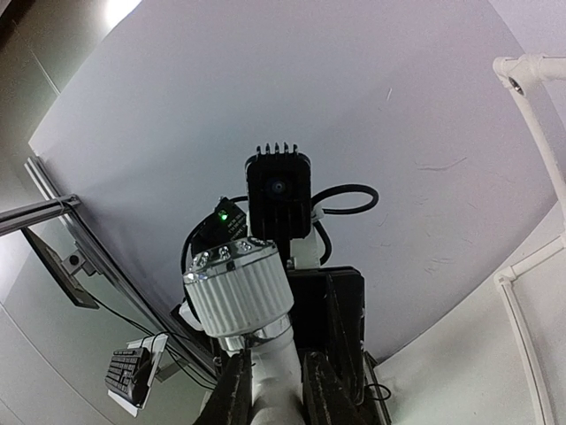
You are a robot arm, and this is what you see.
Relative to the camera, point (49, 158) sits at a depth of 586 millimeters.
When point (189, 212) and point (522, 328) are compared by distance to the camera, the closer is point (522, 328).
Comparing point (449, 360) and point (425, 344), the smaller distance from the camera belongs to point (449, 360).
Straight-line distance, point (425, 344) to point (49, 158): 968 millimeters.
